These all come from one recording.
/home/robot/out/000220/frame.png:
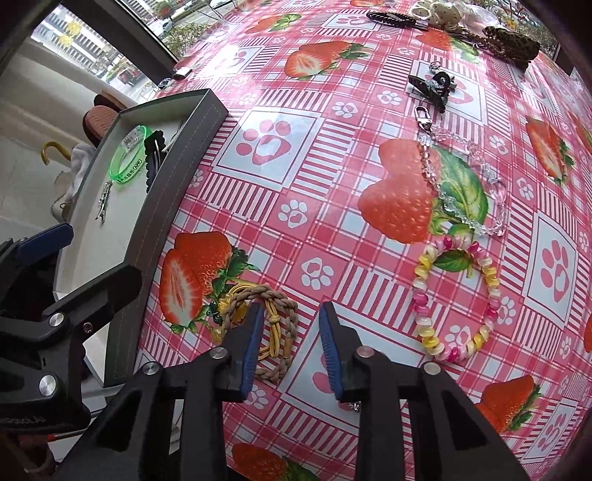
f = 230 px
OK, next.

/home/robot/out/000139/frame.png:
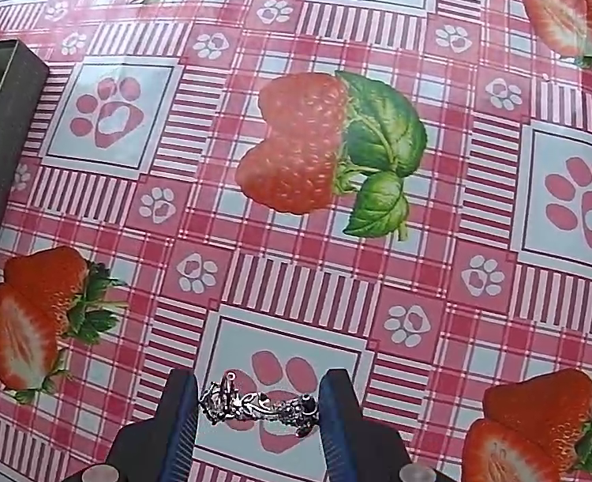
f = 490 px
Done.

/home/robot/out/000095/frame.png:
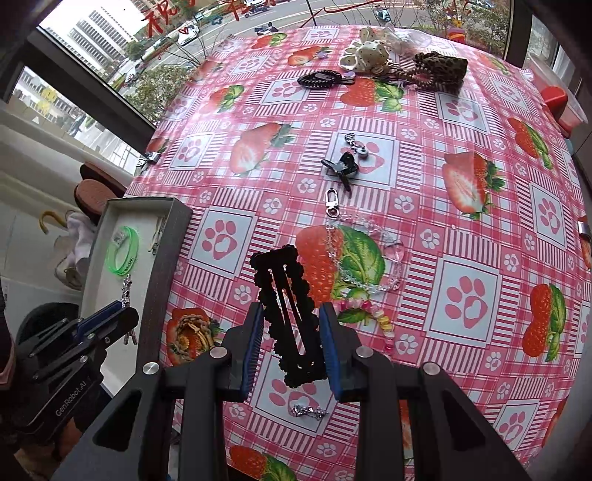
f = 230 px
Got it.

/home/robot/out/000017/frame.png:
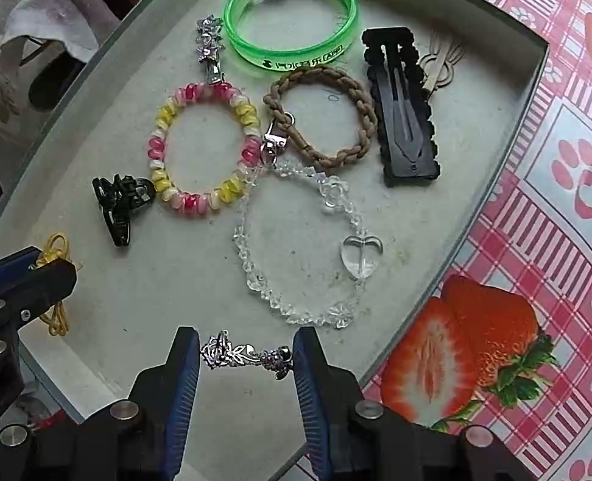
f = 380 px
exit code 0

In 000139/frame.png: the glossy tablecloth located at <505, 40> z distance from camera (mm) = 234
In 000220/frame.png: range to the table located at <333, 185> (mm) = 141
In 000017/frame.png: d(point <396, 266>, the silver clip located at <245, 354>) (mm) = 82
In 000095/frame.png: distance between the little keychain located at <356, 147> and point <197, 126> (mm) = 270
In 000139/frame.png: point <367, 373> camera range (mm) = 206
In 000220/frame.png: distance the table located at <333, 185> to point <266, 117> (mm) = 90
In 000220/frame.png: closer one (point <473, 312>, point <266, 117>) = point <473, 312>
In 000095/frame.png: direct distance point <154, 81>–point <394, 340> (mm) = 5326
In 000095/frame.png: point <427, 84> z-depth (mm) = 207
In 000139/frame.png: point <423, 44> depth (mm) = 239
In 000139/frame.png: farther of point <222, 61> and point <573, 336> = point <222, 61>
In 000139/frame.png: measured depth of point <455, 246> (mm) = 213
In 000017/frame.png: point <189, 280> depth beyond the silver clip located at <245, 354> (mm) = 51
